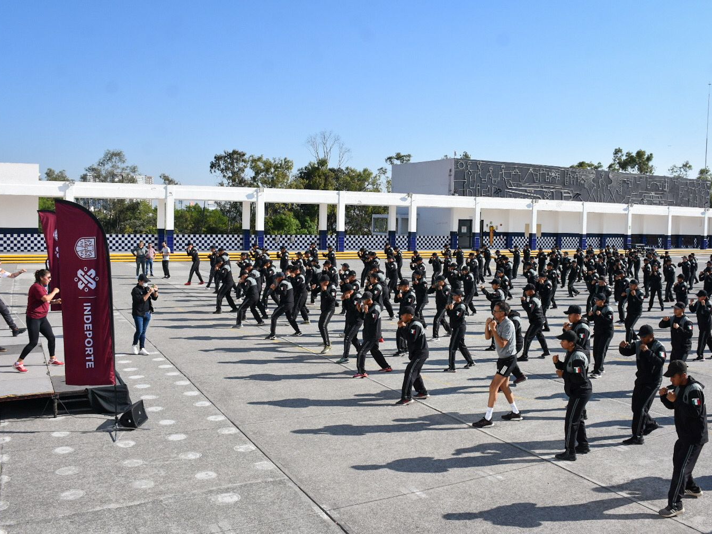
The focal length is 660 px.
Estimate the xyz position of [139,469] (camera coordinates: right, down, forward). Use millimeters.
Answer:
(-2315, 2158, 7088)

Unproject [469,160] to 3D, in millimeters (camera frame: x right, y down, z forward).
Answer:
(9059, -8544, 52618)

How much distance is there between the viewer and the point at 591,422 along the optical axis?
8.81 m

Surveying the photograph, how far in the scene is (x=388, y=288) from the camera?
18049 mm

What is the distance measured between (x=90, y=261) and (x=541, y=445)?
6044 mm

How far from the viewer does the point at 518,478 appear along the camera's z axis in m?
6.86

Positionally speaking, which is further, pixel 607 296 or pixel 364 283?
pixel 364 283

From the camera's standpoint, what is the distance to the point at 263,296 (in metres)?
17.8

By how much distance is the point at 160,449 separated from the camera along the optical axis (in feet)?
25.3

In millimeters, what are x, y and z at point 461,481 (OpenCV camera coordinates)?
(1086, 2212, 6789)

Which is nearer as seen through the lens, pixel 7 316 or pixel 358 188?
pixel 7 316

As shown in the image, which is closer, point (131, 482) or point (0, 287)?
point (131, 482)

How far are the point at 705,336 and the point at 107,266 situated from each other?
11483 mm

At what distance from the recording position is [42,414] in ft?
29.2

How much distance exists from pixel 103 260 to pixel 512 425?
572cm

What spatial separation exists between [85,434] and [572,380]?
5.89 metres

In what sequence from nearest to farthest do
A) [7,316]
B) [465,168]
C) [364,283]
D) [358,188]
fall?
1. [7,316]
2. [364,283]
3. [465,168]
4. [358,188]

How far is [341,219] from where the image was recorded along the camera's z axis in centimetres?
4162

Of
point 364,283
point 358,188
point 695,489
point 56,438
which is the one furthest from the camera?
point 358,188

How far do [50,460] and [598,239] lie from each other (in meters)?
53.1

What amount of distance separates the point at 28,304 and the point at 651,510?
8931 millimetres

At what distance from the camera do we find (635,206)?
2154 inches

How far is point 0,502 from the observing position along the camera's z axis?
6.17m
